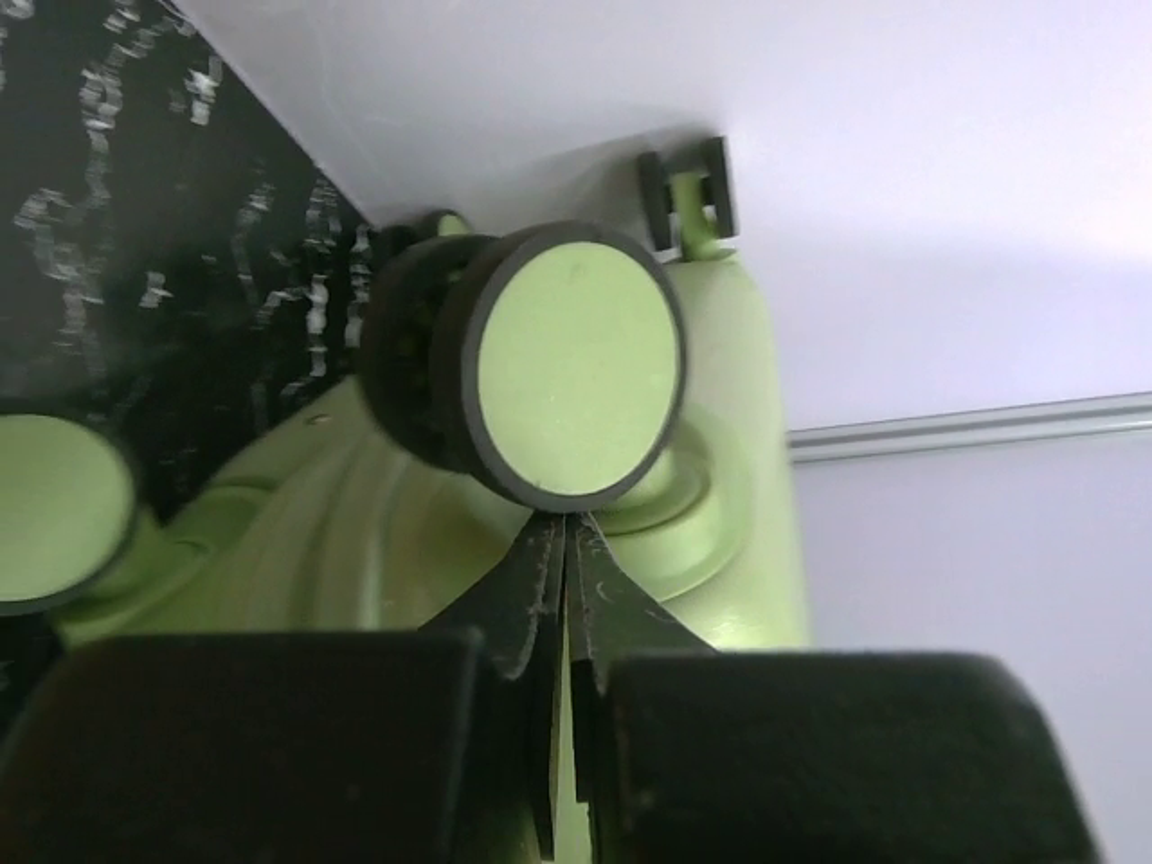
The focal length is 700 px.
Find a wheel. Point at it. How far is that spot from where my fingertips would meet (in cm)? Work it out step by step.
Where the fingertips would meet: at (569, 529), depth ≈ 14.9 cm
Wheel: at (650, 170), depth ≈ 39.2 cm
Forward = object depth − fingertip depth = 39.2 − 14.9 = 24.3 cm
Right of the fingertips ≈ 4.2 cm
Down from the fingertips ≈ -17.0 cm
Total distance = √(forward² + right² + down²) = √(24.3² + 4.2² + (-17.0)²) = 30.0 cm
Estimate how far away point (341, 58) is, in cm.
33.7
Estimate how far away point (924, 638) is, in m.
0.650
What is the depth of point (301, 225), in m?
0.369
